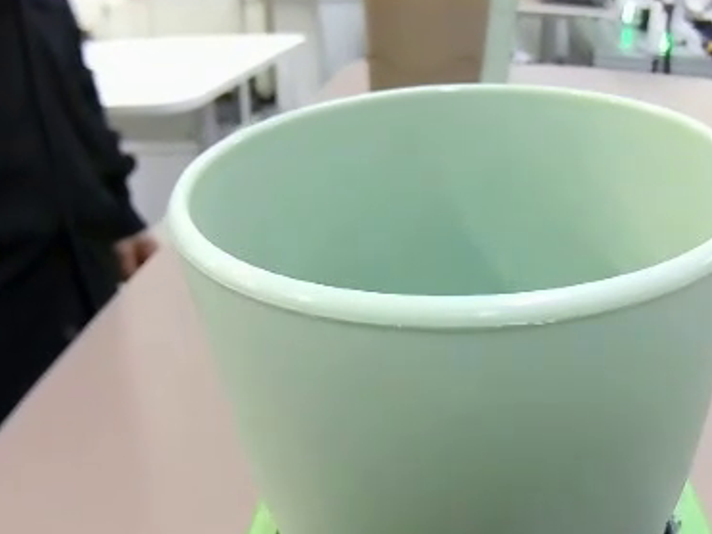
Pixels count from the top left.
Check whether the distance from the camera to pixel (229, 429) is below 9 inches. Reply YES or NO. NO
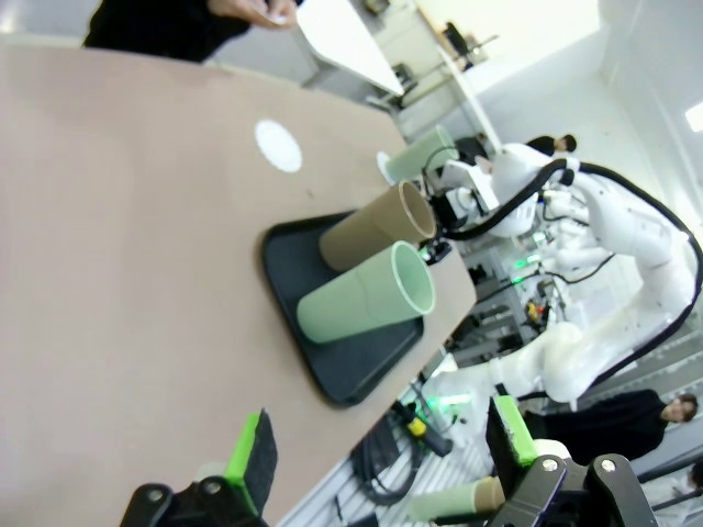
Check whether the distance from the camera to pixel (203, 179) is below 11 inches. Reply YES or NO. NO
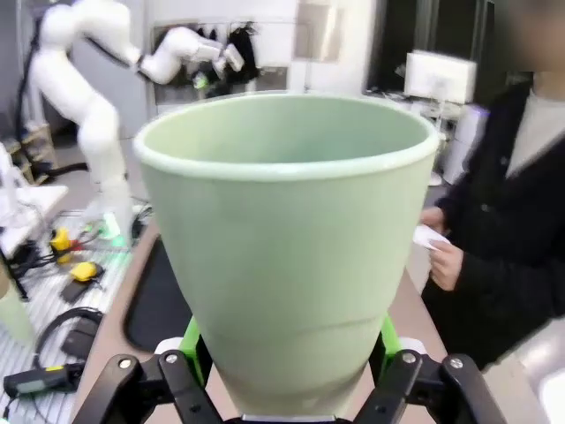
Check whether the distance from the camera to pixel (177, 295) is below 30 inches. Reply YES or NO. YES
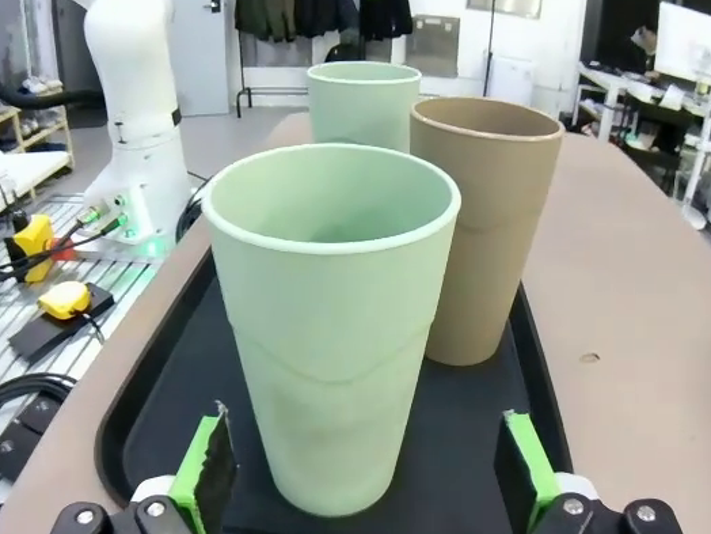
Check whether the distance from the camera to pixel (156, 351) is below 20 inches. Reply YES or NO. YES
